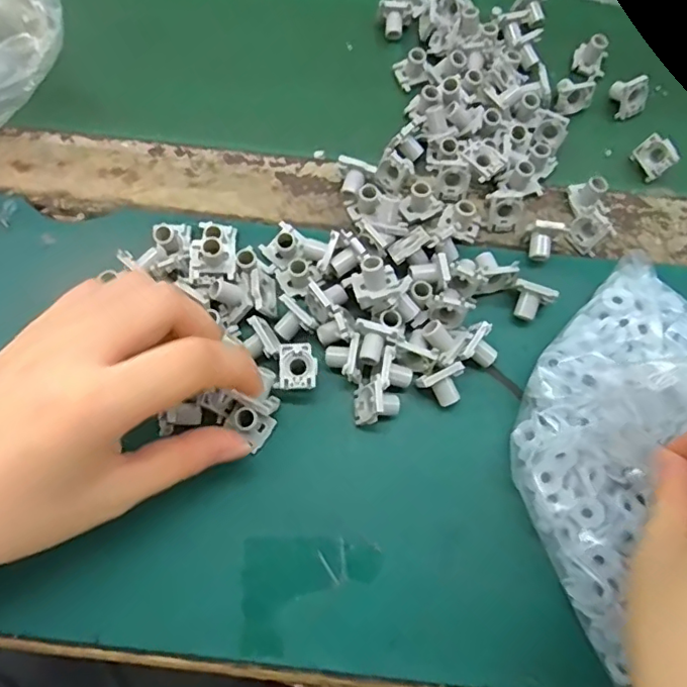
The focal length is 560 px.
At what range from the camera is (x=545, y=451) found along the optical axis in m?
0.25

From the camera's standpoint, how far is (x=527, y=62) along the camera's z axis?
0.34 m

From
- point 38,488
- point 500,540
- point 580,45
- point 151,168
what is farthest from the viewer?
point 580,45

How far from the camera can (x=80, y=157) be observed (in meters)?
0.31

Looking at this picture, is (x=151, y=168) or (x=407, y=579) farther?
(x=151, y=168)

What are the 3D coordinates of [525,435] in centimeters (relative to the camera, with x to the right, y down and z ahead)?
(8.2, 4.1, 25.2)

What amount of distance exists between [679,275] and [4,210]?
35.0 cm

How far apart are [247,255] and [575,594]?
0.21 m

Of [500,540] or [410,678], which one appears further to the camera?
[500,540]

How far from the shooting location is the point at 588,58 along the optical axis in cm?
34.2

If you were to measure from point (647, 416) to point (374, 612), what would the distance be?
14.6 centimetres

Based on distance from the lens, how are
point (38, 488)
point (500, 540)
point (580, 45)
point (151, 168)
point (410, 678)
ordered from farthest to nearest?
point (580, 45) → point (151, 168) → point (500, 540) → point (410, 678) → point (38, 488)

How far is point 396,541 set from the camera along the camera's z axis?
0.25m

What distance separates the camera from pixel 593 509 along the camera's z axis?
0.24 metres

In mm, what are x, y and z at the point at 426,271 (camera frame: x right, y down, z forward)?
(41, -35, 274)

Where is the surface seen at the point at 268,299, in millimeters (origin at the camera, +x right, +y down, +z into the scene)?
(-37, -21, 274)

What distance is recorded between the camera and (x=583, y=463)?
0.25 meters

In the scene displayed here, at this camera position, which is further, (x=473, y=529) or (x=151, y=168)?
(x=151, y=168)

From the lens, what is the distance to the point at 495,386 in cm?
26.9

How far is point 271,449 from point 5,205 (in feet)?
0.61

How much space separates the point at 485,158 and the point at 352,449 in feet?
0.55

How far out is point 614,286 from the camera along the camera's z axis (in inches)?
10.61

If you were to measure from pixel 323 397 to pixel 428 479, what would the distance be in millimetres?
61
